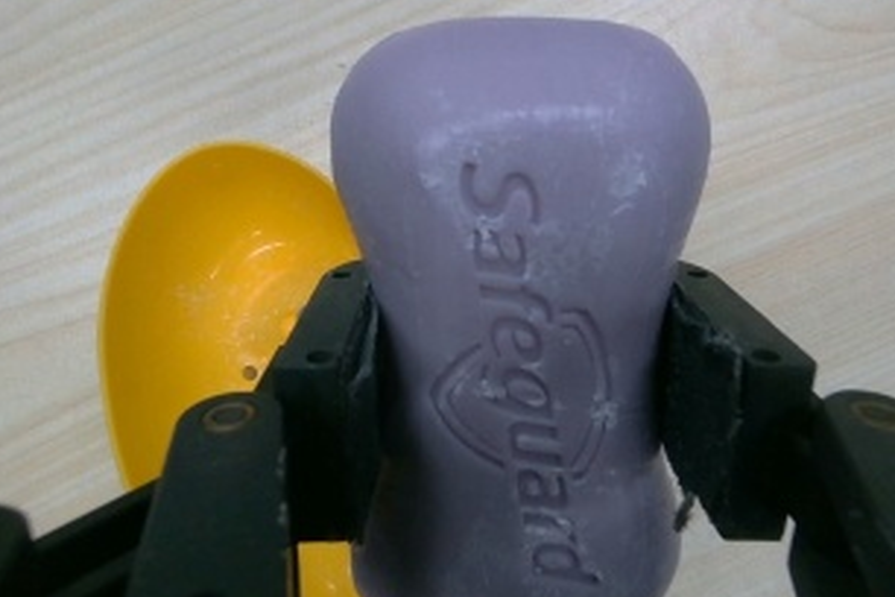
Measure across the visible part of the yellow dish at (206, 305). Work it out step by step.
True size ~ 7.2 cm
Edge pixels: (106, 404), (299, 161)
Size in pixels = sqrt((299 - 106)**2 + (404 - 161)**2) = 310 px
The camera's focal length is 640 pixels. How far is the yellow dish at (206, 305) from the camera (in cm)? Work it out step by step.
Depth = focal length * true size / size in pixels = 640 * 7.2 / 310 = 14.9 cm
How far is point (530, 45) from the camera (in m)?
0.073
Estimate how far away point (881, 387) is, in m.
0.203
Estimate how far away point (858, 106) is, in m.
0.205
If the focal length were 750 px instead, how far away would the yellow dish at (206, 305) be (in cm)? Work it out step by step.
Depth = focal length * true size / size in pixels = 750 * 7.2 / 310 = 17.4 cm
